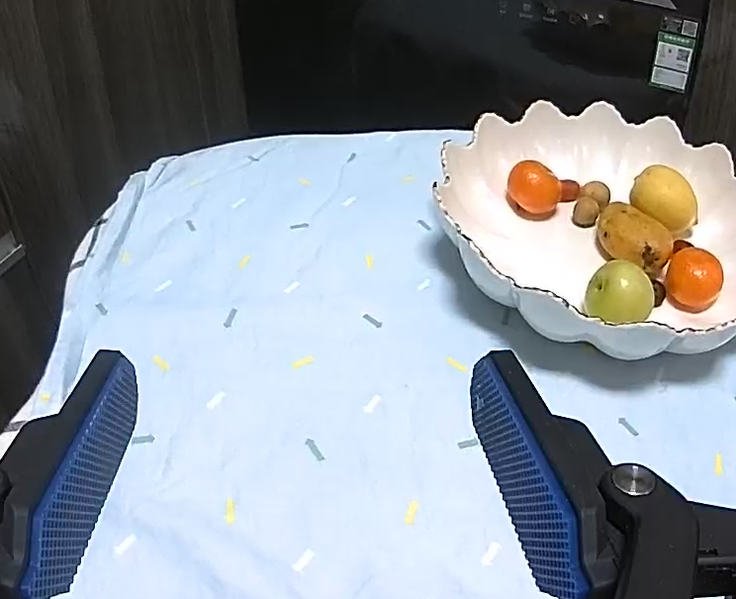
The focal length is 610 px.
Operator: What's the depth to point (302,244)? A rough figure will do.
Robot: 48 centimeters
Operator: What's the depth to point (275,593)? A rough figure will do.
Robot: 28 centimeters
Operator: What's the depth to point (713,192)? A rough figure will do.
Robot: 46 centimeters
Operator: What's the depth to point (155,437)? A rough figure will do.
Robot: 34 centimeters
Operator: What's the depth to point (205,262)? A rough figure will do.
Robot: 45 centimeters
Operator: What's the depth to point (60,184)? A rough figure will do.
Robot: 61 centimeters
Operator: How far does the camera sit from point (203,583)? A rough figure will do.
Robot: 28 centimeters
Operator: Please estimate how far point (275,593) lies from point (302,244). A rough figure will do.
Robot: 28 centimeters
